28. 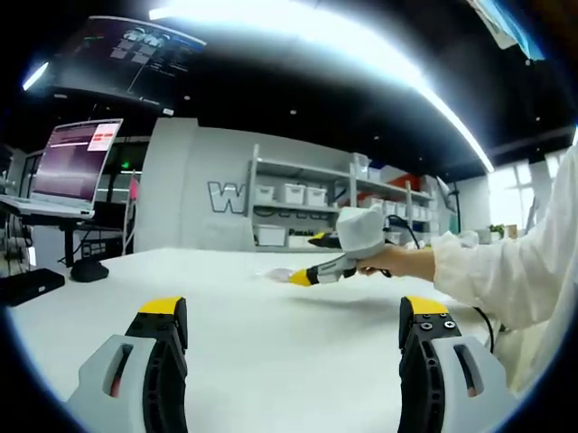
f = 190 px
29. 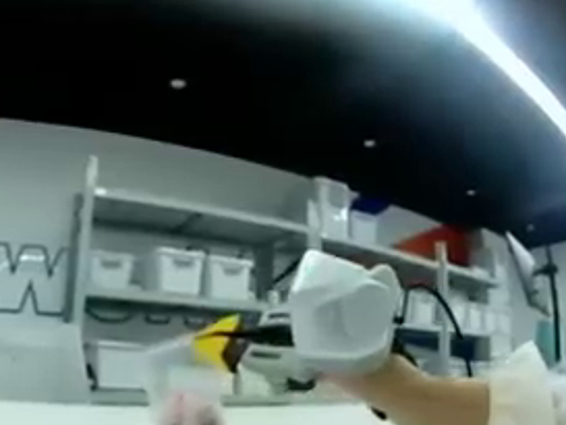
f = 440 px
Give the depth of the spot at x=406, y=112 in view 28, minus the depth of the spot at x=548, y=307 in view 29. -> 0.51 meters.
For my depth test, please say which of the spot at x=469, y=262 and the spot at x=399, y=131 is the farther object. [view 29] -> The spot at x=469, y=262.
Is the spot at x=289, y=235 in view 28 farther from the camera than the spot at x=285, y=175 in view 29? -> No.
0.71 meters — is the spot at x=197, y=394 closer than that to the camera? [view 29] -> Yes.
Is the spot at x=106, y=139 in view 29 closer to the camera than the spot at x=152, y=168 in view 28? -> No.
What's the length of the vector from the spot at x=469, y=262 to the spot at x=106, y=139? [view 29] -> About 4.77 meters.
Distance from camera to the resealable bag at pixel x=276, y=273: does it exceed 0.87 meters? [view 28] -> No.
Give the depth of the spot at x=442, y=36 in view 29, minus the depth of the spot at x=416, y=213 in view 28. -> -0.83 meters.
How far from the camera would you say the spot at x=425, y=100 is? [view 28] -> About 2.11 meters.
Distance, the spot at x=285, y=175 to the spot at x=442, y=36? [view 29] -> About 2.32 meters.
